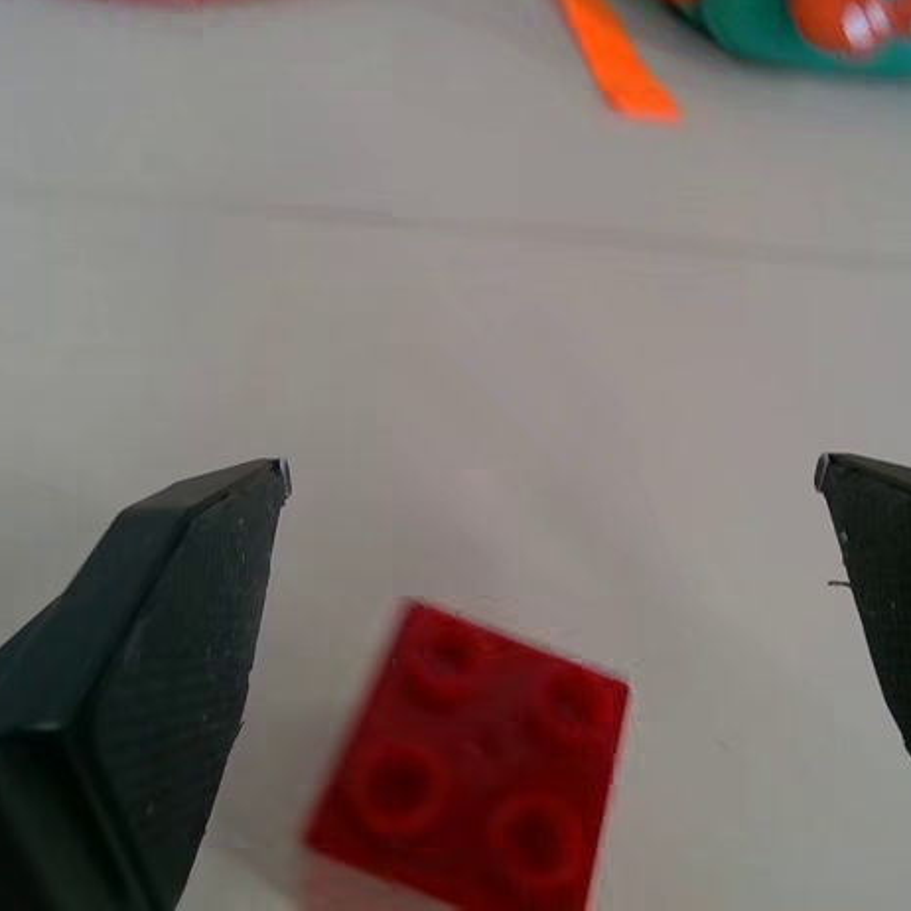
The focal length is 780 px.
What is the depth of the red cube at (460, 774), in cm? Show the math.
True span ≈ 3.5 cm
Endpoints: (341, 750), (607, 805)
Apparent span = √((607 − 341)² + (805 − 750)²) = 272 px
Depth = focal length × true span ÷ apparent span = 780 × 3.5 ÷ 272 = 10.0 cm
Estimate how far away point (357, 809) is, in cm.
9.2
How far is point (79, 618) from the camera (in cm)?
6.2
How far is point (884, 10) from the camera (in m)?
0.32
